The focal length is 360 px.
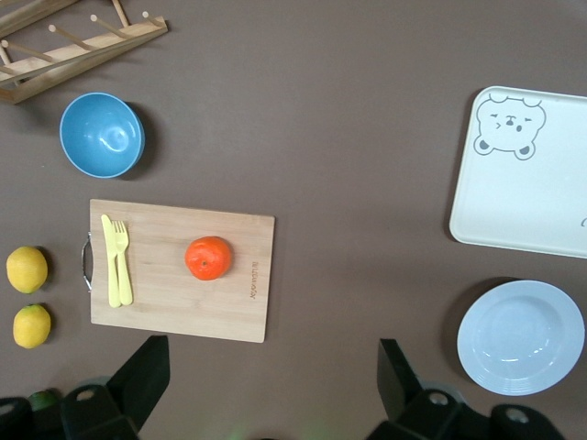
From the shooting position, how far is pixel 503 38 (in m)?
0.573

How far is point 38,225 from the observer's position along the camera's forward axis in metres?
0.652

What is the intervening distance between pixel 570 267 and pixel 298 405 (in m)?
0.566

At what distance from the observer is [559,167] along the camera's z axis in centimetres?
59.9

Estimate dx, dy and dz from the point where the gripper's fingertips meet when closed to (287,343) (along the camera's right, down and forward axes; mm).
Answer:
(-6, 164, 509)

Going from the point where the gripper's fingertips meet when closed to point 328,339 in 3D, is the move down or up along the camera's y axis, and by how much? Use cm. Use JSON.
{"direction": "down", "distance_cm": 15.6}

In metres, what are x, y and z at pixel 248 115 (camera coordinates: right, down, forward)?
(-0.082, -0.185, 0.607)

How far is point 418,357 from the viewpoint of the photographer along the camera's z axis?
2.197 feet

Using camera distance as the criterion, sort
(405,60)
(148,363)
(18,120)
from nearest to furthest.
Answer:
(148,363)
(405,60)
(18,120)

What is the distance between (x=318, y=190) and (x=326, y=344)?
29.1 centimetres

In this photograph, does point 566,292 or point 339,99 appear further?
point 566,292

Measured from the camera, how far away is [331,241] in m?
0.638

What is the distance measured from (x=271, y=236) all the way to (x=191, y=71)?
12.32 inches

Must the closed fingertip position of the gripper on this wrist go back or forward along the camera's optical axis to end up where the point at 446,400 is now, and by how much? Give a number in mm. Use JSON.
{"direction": "back", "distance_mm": 60}

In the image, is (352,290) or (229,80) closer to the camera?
(229,80)

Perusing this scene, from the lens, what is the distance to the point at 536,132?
0.592 meters

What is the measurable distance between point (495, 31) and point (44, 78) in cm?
74.8

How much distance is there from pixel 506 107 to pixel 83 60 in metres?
0.701

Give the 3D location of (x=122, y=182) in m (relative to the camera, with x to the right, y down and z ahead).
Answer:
(-0.311, -0.074, 0.633)

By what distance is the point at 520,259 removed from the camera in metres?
0.632

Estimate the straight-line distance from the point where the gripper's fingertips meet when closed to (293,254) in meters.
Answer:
0.480

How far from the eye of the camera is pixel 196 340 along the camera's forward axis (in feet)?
2.223

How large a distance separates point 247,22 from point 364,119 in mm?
251

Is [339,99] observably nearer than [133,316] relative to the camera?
Yes

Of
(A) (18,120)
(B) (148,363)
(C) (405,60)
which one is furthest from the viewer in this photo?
(A) (18,120)

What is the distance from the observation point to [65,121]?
0.569 meters

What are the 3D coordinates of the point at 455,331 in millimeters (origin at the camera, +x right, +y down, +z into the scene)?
(296, 200, 659)
